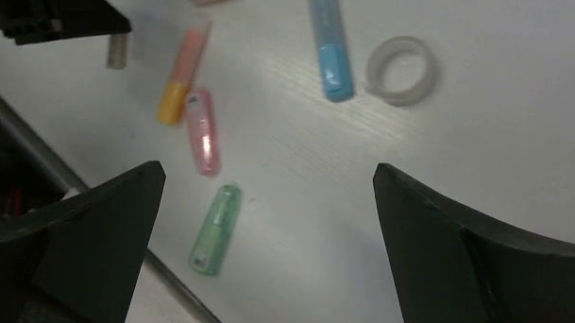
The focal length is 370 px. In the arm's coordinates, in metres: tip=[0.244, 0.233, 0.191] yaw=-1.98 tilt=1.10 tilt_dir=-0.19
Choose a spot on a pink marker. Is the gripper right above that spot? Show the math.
Pink marker: pixel (203, 131)
Going straight down, the gripper lands at: (359, 183)
Error right in the image: about -0.147 m
Error up in the image: about 0.050 m
Image right, in the arm's axes = (cos(yaw), sin(yaw)) = (cos(-1.98), sin(-1.98)) = (-0.398, -0.917)
Image up, in the arm's axes = (-sin(yaw), cos(yaw)) = (0.917, -0.398)
Move = error right * image right + error up * image up = -0.147 * (-0.398, -0.917) + 0.050 * (0.917, -0.398) = (0.104, 0.115) m
Goal = tip + move = (0.244, 0.233) + (0.104, 0.115) = (0.348, 0.348) m
Distance to move = sqrt(0.104^2 + 0.115^2) = 0.155 m
Lined up (within 0.02 m)? 0.155 >= 0.02, so no
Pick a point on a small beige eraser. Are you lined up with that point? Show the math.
Small beige eraser: pixel (116, 51)
Going straight down, the gripper lands at: (359, 183)
Error right in the image: about -0.244 m
Error up in the image: about 0.138 m
Image right, in the arm's axes = (cos(yaw), sin(yaw)) = (cos(-1.98), sin(-1.98)) = (-0.398, -0.917)
Image up, in the arm's axes = (-sin(yaw), cos(yaw)) = (0.917, -0.398)
Move = error right * image right + error up * image up = -0.244 * (-0.398, -0.917) + 0.138 * (0.917, -0.398) = (0.224, 0.169) m
Goal = tip + move = (0.244, 0.233) + (0.224, 0.169) = (0.468, 0.402) m
Distance to move = sqrt(0.224^2 + 0.169^2) = 0.281 m
Lined up (within 0.02 m)? 0.281 >= 0.02, so no
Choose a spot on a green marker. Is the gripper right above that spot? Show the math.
Green marker: pixel (215, 230)
Going straight down, the gripper lands at: (359, 183)
Error right in the image: about -0.131 m
Error up in the image: about -0.043 m
Image right, in the arm's axes = (cos(yaw), sin(yaw)) = (cos(-1.98), sin(-1.98)) = (-0.398, -0.917)
Image up, in the arm's axes = (-sin(yaw), cos(yaw)) = (0.917, -0.398)
Move = error right * image right + error up * image up = -0.131 * (-0.398, -0.917) + (-0.043) * (0.917, -0.398) = (0.013, 0.137) m
Goal = tip + move = (0.244, 0.233) + (0.013, 0.137) = (0.257, 0.370) m
Distance to move = sqrt(0.013^2 + 0.137^2) = 0.138 m
Lined up (within 0.02 m)? 0.138 >= 0.02, so no
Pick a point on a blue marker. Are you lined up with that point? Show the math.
Blue marker: pixel (329, 37)
Going straight down, the gripper lands at: (359, 183)
Error right in the image: about -0.018 m
Error up in the image: about 0.122 m
Image right, in the arm's axes = (cos(yaw), sin(yaw)) = (cos(-1.98), sin(-1.98)) = (-0.398, -0.917)
Image up, in the arm's axes = (-sin(yaw), cos(yaw)) = (0.917, -0.398)
Move = error right * image right + error up * image up = -0.018 * (-0.398, -0.917) + 0.122 * (0.917, -0.398) = (0.119, -0.032) m
Goal = tip + move = (0.244, 0.233) + (0.119, -0.032) = (0.363, 0.201) m
Distance to move = sqrt(0.119^2 + (-0.032)^2) = 0.123 m
Lined up (within 0.02 m)? 0.123 >= 0.02, so no
